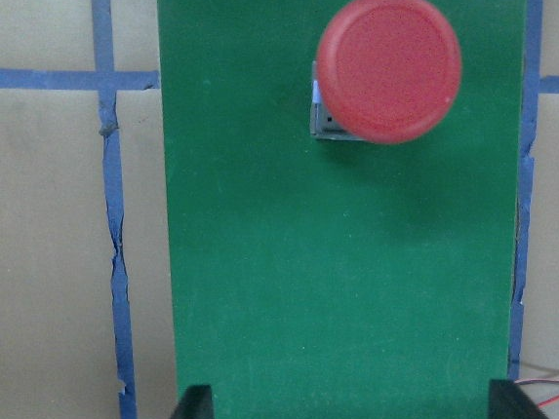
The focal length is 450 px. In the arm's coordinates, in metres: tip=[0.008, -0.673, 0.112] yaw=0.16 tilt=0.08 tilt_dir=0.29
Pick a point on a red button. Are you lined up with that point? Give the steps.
Red button: at (389, 67)
Where the gripper would land: (334, 350)
Gap right in the image ≈ 0.012 m
Gap up in the image ≈ 0.106 m
Image right, in the arm's axes = (cos(yaw), sin(yaw)) = (cos(0.16), sin(0.16)) = (0.987, 0.159)
Image up, in the arm's axes = (-sin(yaw), cos(yaw)) = (-0.159, 0.987)
Move = gap right · image right + gap up · image up = 0.012 · (0.987, 0.159) + 0.106 · (-0.159, 0.987) = (-0.005, 0.107) m
Target = tip + move = (0.008, -0.673) + (-0.005, 0.107) = (0.003, -0.566) m
Distance to move = √((-0.005)² + 0.107²) = 0.107 m
Lined up (within 0.02 m)? 0.107 ≥ 0.02, so no
